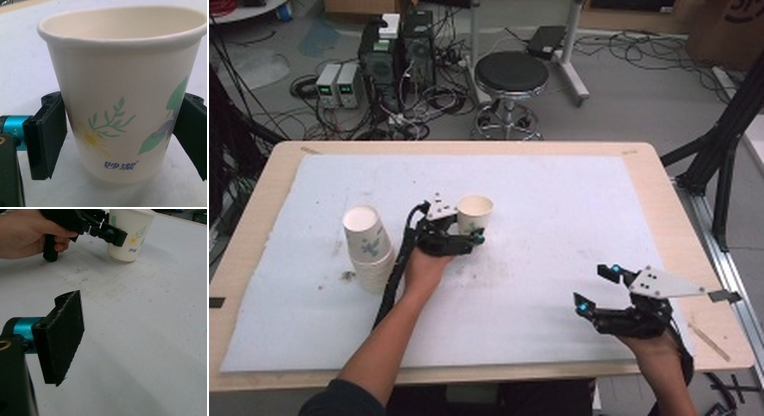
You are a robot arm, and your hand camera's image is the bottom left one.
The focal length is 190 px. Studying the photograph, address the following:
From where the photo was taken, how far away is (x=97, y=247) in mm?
380

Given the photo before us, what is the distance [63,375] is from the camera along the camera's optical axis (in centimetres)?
8.7

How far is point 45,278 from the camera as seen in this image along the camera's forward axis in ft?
1.024

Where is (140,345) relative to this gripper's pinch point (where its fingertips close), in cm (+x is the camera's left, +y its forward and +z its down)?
(-1.3, 8.5, 2.9)

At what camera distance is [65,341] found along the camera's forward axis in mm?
91

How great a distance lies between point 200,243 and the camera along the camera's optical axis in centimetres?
35.5

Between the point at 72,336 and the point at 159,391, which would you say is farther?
the point at 159,391

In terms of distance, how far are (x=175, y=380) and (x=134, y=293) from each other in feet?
0.440

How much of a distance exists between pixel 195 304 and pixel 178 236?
231mm

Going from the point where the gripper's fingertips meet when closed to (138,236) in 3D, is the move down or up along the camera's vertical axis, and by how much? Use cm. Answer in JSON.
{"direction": "up", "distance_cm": 12.6}

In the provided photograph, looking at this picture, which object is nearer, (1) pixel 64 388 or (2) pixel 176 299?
(1) pixel 64 388

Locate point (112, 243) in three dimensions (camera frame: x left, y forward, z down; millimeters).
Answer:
(-15, 290, -107)

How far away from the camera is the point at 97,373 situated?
0.178 m

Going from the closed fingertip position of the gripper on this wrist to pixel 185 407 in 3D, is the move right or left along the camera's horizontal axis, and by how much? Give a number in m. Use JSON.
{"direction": "right", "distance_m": 0.041}

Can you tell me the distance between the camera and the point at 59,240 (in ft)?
1.021

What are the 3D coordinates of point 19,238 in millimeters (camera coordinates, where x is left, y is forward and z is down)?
(120, 292, -107)

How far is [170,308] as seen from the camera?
0.752 ft

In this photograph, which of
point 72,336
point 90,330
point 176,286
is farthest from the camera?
point 176,286

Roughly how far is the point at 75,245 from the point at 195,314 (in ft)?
0.926

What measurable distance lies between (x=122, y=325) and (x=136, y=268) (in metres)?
0.131

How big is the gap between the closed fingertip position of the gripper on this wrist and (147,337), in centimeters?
9.6

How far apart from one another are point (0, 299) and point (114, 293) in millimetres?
157

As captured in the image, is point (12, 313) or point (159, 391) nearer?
point (159, 391)

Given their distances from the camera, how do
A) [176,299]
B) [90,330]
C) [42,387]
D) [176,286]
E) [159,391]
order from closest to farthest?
1. [159,391]
2. [42,387]
3. [90,330]
4. [176,299]
5. [176,286]

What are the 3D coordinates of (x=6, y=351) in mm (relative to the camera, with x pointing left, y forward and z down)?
(33, 70, 14)

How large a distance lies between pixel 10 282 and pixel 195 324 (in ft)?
0.909

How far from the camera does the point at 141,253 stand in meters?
0.345
